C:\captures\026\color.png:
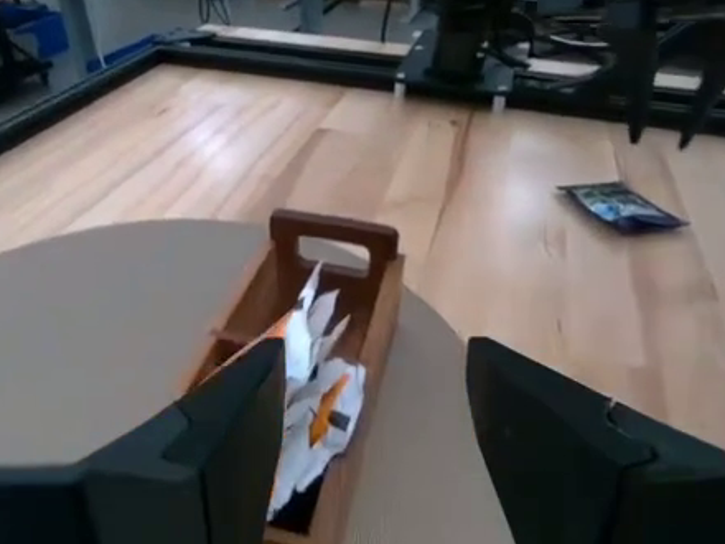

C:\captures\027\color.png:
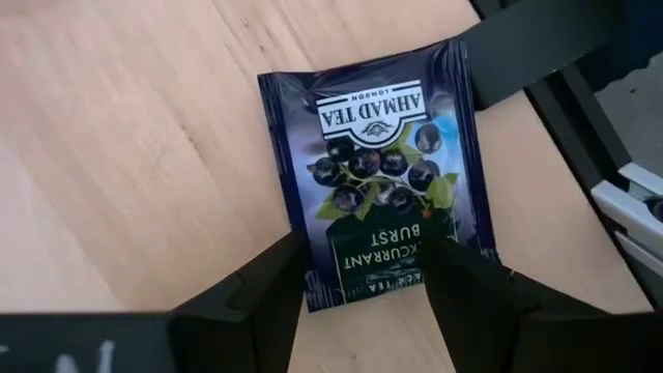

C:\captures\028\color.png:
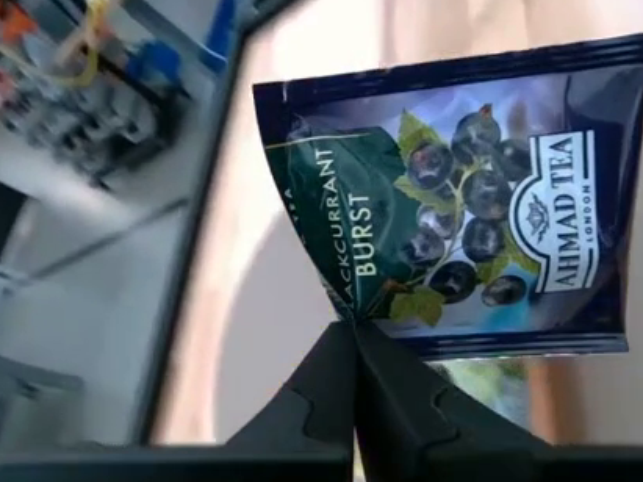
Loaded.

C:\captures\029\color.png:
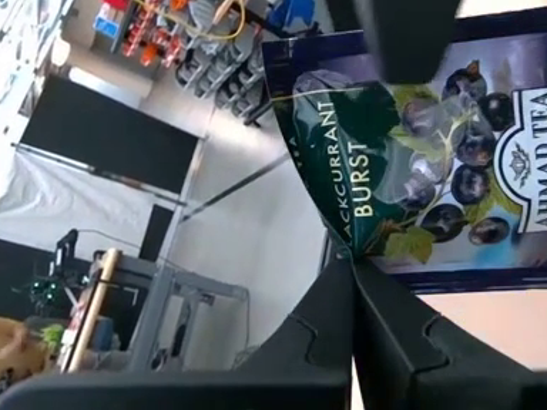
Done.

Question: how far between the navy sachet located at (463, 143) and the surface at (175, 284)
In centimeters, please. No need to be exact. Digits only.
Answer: 282

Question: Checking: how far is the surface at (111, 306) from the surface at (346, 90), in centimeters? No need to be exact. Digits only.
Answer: 292

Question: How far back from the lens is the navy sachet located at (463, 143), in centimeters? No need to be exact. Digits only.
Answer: 10

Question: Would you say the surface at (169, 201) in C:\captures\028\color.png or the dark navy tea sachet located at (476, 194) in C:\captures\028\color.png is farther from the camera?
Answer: surface at (169, 201) in C:\captures\028\color.png

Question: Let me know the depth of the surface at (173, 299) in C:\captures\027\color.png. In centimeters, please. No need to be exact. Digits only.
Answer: 11

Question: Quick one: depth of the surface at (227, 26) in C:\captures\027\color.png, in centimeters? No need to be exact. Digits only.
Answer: 11

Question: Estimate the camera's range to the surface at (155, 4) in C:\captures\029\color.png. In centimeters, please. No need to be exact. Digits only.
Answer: 275

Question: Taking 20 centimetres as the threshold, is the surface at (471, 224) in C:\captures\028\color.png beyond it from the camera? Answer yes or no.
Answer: no

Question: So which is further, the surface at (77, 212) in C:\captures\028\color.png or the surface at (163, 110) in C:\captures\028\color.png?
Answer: surface at (77, 212) in C:\captures\028\color.png

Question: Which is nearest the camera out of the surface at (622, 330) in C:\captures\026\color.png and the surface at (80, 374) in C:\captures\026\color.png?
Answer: surface at (80, 374) in C:\captures\026\color.png

